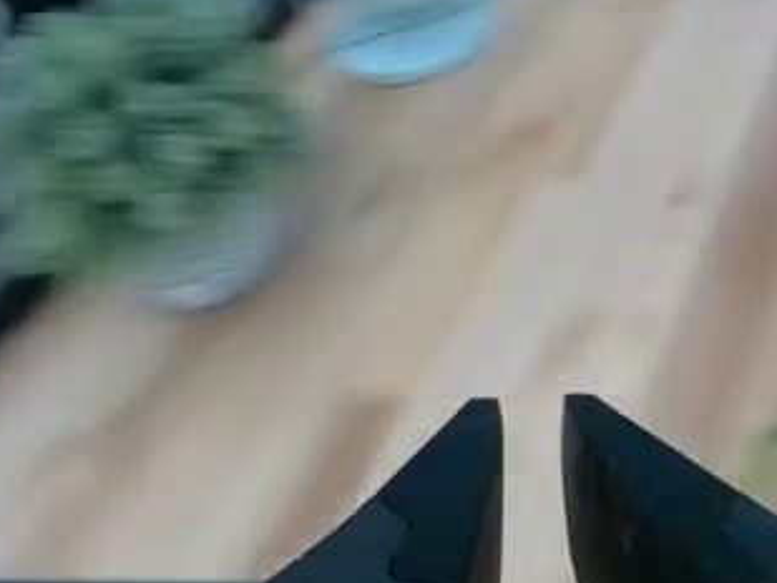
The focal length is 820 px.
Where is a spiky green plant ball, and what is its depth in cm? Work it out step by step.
Pixel: (137, 124)
Opposite edges: (5, 174), (272, 62)
Size in the image = √((272 − 5)² + (174 − 62)²) = 290 px
Actual size ≈ 11.9 cm
Distance = focal length × actual size / size in the image = 820 × 11.9 / 290 = 33.6 cm
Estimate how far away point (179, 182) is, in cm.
32.5
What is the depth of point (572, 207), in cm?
40.6
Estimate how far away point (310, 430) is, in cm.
35.5
